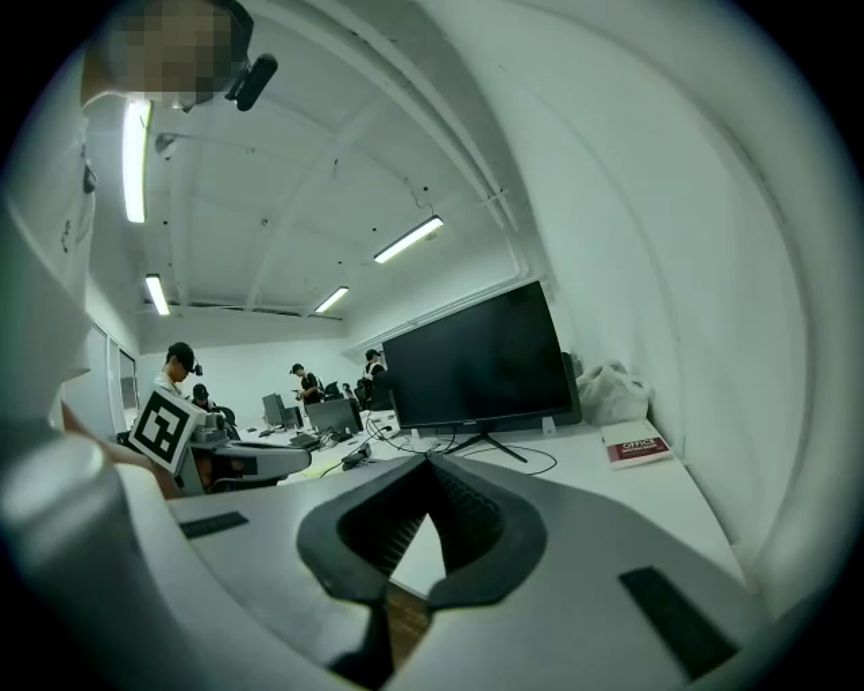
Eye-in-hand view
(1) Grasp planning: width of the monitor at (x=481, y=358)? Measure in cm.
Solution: Around 35.5 cm across.
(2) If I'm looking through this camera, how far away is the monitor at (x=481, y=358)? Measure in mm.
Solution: Close to 586 mm.
